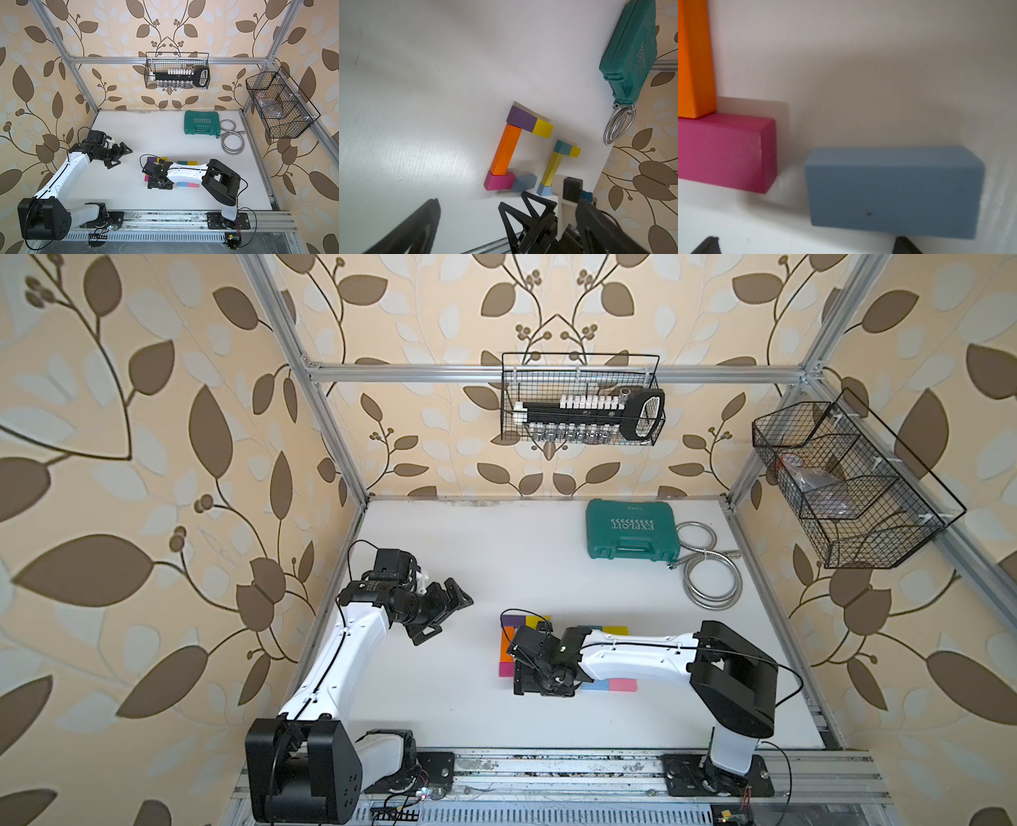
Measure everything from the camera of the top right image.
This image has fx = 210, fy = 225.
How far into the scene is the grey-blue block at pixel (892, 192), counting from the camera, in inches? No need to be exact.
I'd estimate 3 in.
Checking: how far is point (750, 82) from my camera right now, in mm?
Maybe 86 mm.
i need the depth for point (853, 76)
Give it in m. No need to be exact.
Approximately 0.08 m.
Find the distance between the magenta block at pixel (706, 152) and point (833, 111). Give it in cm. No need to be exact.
~6 cm
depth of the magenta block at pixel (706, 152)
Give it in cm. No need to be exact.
8 cm from the camera.
